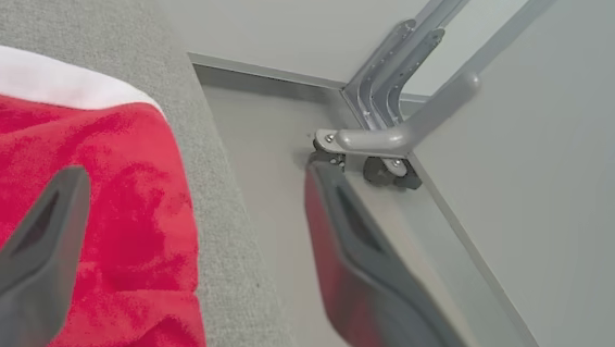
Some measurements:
pixel (x=459, y=253) depth from viewpoint: 92.9 centimeters
pixel (x=503, y=184) distance to camera: 84.0 centimeters
measured depth of pixel (x=487, y=93): 85.3 centimeters
depth at pixel (x=152, y=290): 15.4 centimeters
pixel (x=258, y=342) distance from viewpoint: 22.6 centimeters
more distant of pixel (x=91, y=157) / pixel (x=490, y=34): pixel (x=490, y=34)
